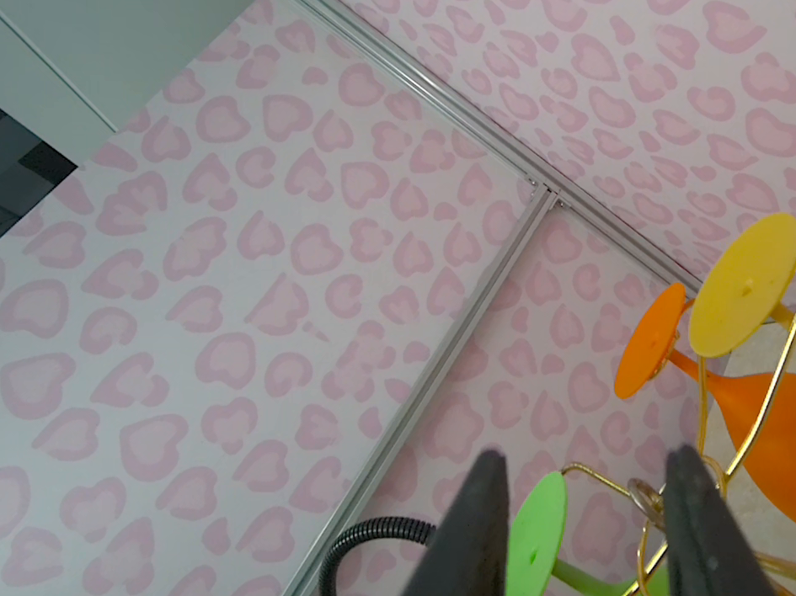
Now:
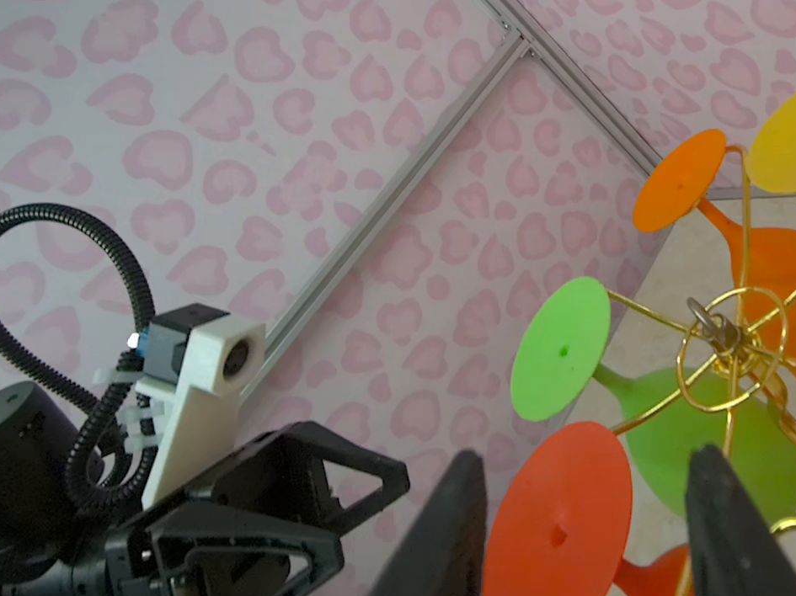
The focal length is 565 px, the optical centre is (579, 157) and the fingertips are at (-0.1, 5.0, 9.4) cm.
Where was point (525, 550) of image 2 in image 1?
out of view
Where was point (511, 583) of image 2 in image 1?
out of view
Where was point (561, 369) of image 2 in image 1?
[529, 576]
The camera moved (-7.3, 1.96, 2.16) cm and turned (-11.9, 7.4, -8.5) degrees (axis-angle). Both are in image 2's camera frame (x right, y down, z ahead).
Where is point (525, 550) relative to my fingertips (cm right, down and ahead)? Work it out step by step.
Same point in image 1: out of view, so can't triangulate
Estimated depth ≈ 21.6 cm
Right of the camera ≈ -2.1 cm
Down from the camera ≈ 14.1 cm
Offset = (right, down, depth) - fingertips = (-2.1, 14.1, 21.6) - (-0.1, 5.0, 9.4) = (-2.0, 9.1, 12.2) cm
Would closing now pinch that exact spot? no
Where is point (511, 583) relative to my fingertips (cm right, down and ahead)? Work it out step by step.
Same point in image 1: out of view, so can't triangulate
Estimated depth ≈ 21.0 cm
Right of the camera ≈ -2.5 cm
Down from the camera ≈ 14.8 cm
Offset = (right, down, depth) - fingertips = (-2.5, 14.8, 21.0) - (-0.1, 5.0, 9.4) = (-2.4, 9.8, 11.6) cm
Would closing now pinch that exact spot? no
